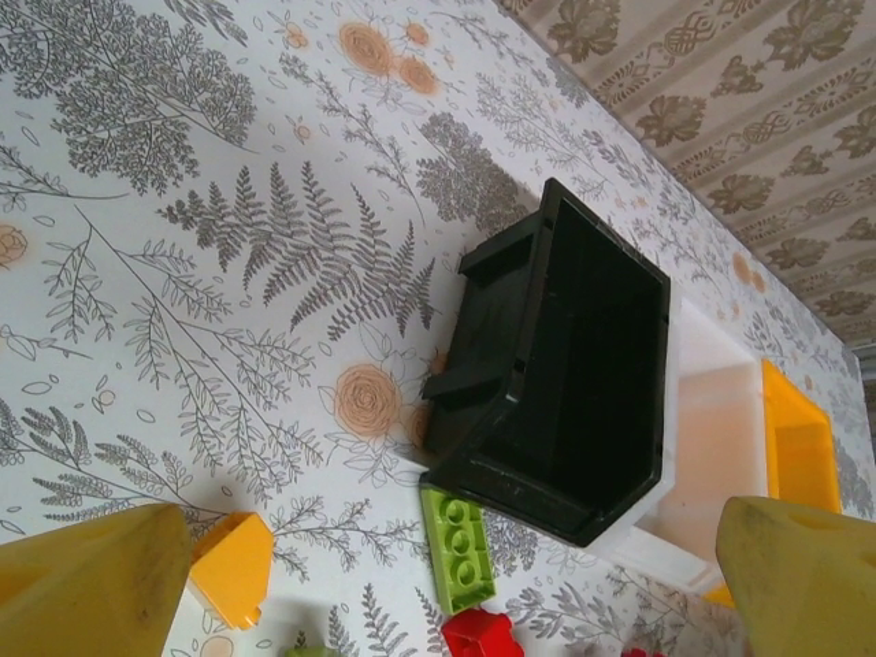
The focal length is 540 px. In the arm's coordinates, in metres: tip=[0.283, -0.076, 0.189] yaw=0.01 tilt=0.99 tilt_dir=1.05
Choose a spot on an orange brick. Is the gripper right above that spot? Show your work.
Orange brick: pixel (233, 568)
Where the gripper would land: (217, 528)
Error right in the image: about 0.007 m
Error up in the image: about -0.015 m
Image right, in the arm's axes = (cos(yaw), sin(yaw)) = (cos(0.01), sin(0.01)) = (1.000, 0.010)
Image up, in the arm's axes = (-sin(yaw), cos(yaw)) = (-0.010, 1.000)
Move = error right * image right + error up * image up = 0.007 * (1.000, 0.010) + (-0.015) * (-0.010, 1.000) = (0.007, -0.015) m
Target = tip + move = (0.283, -0.076) + (0.007, -0.015) = (0.290, -0.091) m
Length of the move = sqrt(0.007^2 + (-0.015)^2) = 0.017 m
Lined up (within 0.02 m)? 0.017 < 0.02, so yes
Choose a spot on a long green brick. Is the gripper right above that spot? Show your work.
Long green brick: pixel (464, 546)
Where the gripper would land: (217, 528)
Error right in the image: about 0.136 m
Error up in the image: about -0.010 m
Image right, in the arm's axes = (cos(yaw), sin(yaw)) = (cos(0.01), sin(0.01)) = (1.000, 0.010)
Image up, in the arm's axes = (-sin(yaw), cos(yaw)) = (-0.010, 1.000)
Move = error right * image right + error up * image up = 0.136 * (1.000, 0.010) + (-0.010) * (-0.010, 1.000) = (0.136, -0.009) m
Target = tip + move = (0.283, -0.076) + (0.136, -0.009) = (0.419, -0.085) m
Length of the move = sqrt(0.136^2 + (-0.009)^2) = 0.136 m
Lined up (within 0.02 m)? 0.136 >= 0.02, so no
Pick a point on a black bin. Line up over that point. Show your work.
Black bin: pixel (575, 370)
Where the gripper would land: (217, 528)
Error right in the image: about 0.236 m
Error up in the image: about 0.104 m
Image right, in the arm's axes = (cos(yaw), sin(yaw)) = (cos(0.01), sin(0.01)) = (1.000, 0.010)
Image up, in the arm's axes = (-sin(yaw), cos(yaw)) = (-0.010, 1.000)
Move = error right * image right + error up * image up = 0.236 * (1.000, 0.010) + 0.104 * (-0.010, 1.000) = (0.235, 0.106) m
Target = tip + move = (0.283, -0.076) + (0.235, 0.106) = (0.518, 0.030) m
Length of the move = sqrt(0.235^2 + 0.106^2) = 0.258 m
Already lined up (within 0.02 m)? 0.258 >= 0.02, so no
